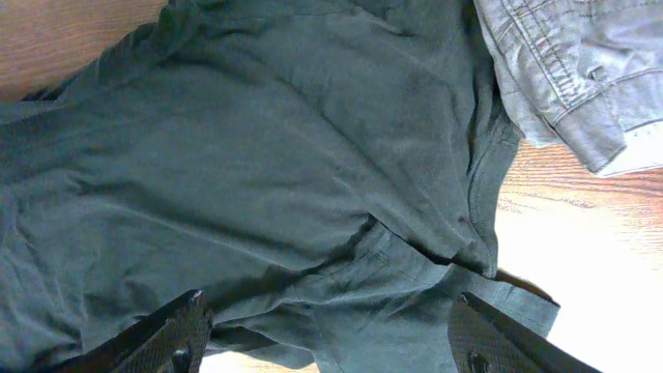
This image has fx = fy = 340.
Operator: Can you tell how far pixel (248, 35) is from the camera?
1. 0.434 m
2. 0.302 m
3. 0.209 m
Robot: 2. 0.302 m
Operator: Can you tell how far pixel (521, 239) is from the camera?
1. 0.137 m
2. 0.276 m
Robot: 2. 0.276 m
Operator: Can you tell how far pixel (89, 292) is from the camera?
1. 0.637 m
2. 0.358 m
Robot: 2. 0.358 m
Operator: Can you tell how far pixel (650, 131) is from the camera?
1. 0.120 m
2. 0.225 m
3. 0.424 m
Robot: 2. 0.225 m
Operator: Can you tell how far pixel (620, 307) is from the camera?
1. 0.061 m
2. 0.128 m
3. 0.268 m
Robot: 3. 0.268 m
